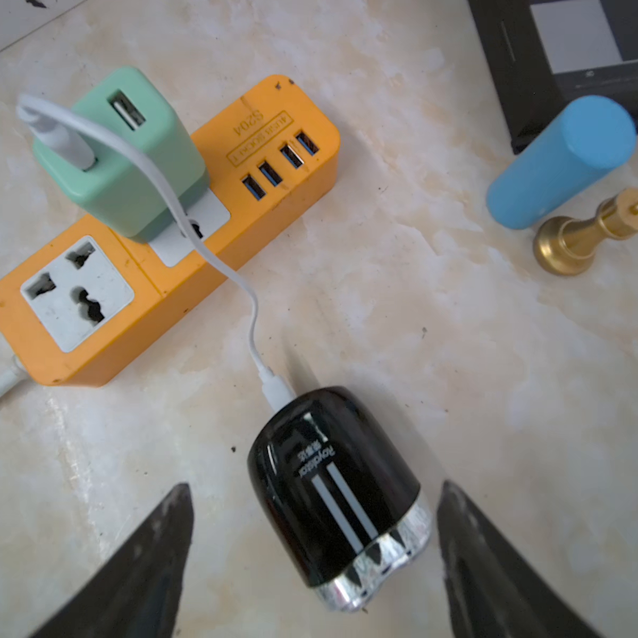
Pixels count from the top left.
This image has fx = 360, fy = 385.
How far must the jaws travel forward to reach the level of the teal adapter in centimetres? A rough figure will do.
Answer:
7 centimeters
Gripper needs to go left or right to reach the teal adapter?
Answer:
left
Seen from my wrist camera, is the teal adapter above or below my line, and how far in centimetres? A rough figure will do.
Answer:
up 9 centimeters
